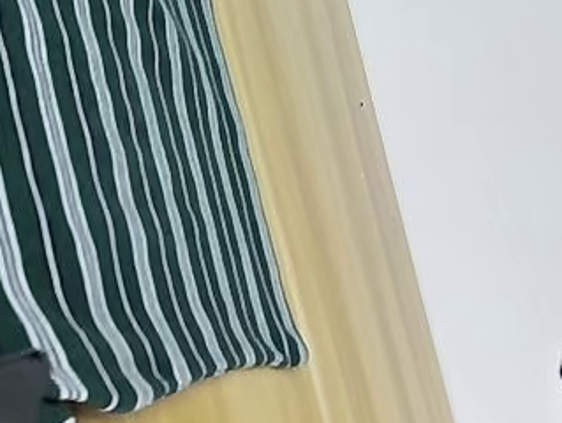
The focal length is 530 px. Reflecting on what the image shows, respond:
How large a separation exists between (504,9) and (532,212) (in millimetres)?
225

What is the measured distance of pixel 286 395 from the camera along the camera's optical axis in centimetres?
33.3

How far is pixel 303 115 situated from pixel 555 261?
0.349 meters

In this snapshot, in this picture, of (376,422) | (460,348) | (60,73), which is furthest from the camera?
(460,348)

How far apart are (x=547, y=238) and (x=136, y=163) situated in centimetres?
52.8

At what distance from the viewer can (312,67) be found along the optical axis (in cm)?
56.7

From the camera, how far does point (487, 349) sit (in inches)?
25.38

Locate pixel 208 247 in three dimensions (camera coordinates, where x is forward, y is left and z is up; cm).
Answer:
(30.7, 4.1, -2.1)

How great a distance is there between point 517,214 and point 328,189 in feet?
0.892

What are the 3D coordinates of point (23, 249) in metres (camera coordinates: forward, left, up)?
(0.185, 0.090, -0.013)

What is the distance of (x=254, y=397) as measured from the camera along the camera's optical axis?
30.1 centimetres

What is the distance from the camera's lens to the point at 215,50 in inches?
15.43

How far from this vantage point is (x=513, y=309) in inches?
25.25

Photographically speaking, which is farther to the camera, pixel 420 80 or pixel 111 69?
pixel 420 80

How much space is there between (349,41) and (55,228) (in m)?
0.565

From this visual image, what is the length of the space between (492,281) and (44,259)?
577 millimetres

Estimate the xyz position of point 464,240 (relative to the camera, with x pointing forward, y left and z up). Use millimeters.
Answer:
(671, -224, -37)

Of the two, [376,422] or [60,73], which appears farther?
[376,422]

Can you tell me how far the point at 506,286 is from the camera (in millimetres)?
647

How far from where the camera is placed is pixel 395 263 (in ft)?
2.032

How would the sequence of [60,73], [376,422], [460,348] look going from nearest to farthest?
1. [60,73]
2. [376,422]
3. [460,348]

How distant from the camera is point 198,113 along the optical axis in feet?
1.131

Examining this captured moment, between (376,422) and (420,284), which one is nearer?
(376,422)
